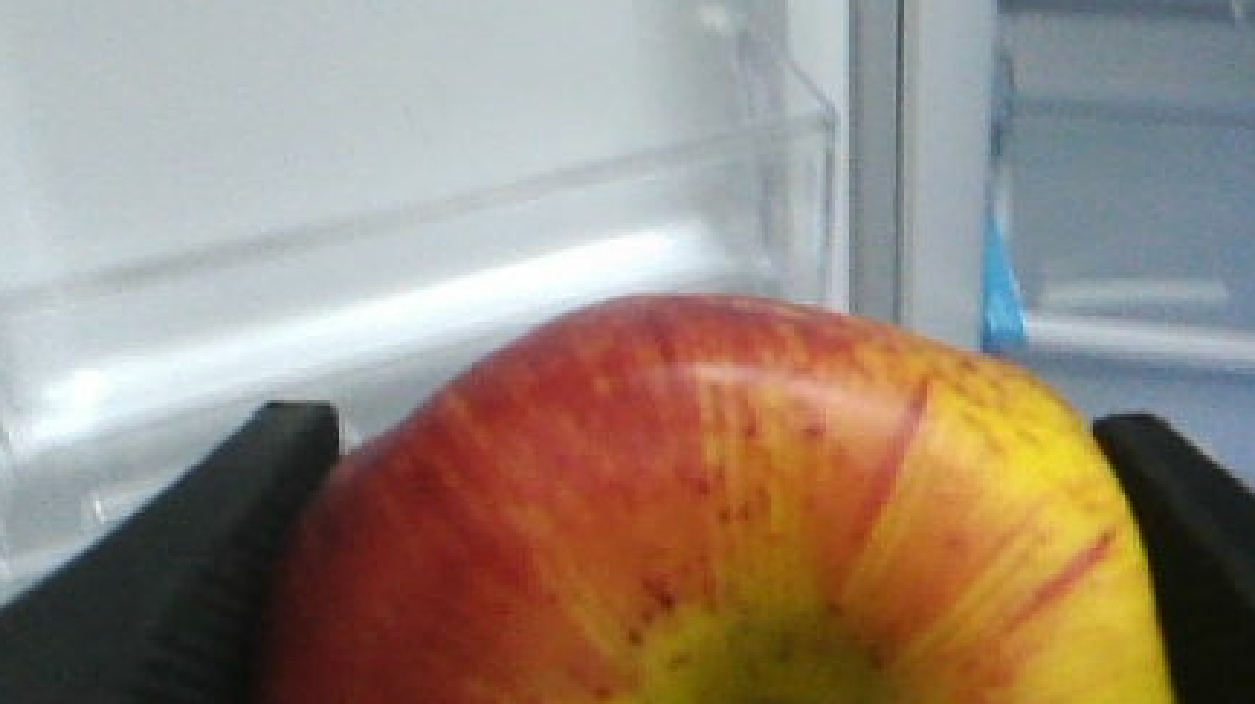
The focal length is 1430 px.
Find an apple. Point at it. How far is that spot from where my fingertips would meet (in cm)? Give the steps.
Where the fingertips would meet: pixel (720, 513), depth ≈ 12.0 cm
Apple: pixel (728, 592), depth ≈ 8.9 cm
Forward = object depth − fingertip depth = 8.9 − 12.0 = -3.1 cm
Right of the fingertips ≈ 0.1 cm
Down from the fingertips ≈ -0.3 cm
Distance = √(forward² + right² + down²) = √((-3.1)² + 0.1² + (-0.3)²) = 3.1 cm
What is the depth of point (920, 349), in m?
0.097
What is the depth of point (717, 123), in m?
0.531
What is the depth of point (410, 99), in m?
0.480
